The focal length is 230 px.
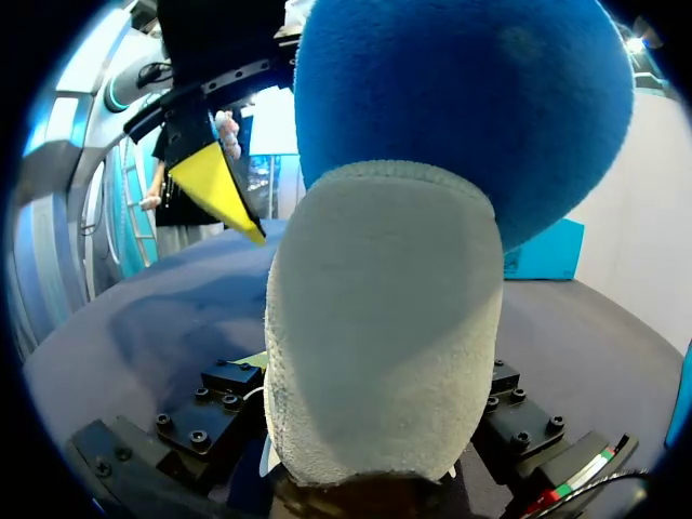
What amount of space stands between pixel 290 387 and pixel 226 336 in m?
0.16

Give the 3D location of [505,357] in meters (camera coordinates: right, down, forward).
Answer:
(0.131, 0.083, 0.164)

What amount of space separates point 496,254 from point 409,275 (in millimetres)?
27

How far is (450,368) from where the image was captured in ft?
0.15

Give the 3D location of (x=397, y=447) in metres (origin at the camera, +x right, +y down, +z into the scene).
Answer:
(0.008, 0.043, 0.040)

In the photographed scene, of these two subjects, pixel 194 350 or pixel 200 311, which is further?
pixel 200 311

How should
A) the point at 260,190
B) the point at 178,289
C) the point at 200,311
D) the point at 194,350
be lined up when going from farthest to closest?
the point at 260,190 → the point at 178,289 → the point at 200,311 → the point at 194,350

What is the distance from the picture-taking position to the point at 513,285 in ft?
1.09

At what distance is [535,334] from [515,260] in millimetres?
196

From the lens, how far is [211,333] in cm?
16.8

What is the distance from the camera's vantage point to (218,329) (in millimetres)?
177

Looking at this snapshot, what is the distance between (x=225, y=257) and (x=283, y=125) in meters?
1.62

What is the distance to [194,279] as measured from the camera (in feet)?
0.88

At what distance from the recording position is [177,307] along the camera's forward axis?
0.19m

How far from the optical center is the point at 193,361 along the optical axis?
5.11 inches

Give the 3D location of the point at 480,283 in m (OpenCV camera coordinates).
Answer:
(0.028, 0.004, 0.049)

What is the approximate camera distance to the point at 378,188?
49mm

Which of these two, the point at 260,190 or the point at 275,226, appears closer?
the point at 275,226

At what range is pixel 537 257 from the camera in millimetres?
350

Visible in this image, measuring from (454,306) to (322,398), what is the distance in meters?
0.04

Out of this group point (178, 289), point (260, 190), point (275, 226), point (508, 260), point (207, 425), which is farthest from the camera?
point (260, 190)

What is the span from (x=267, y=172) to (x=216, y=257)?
1861mm

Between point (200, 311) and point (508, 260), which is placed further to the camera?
point (508, 260)
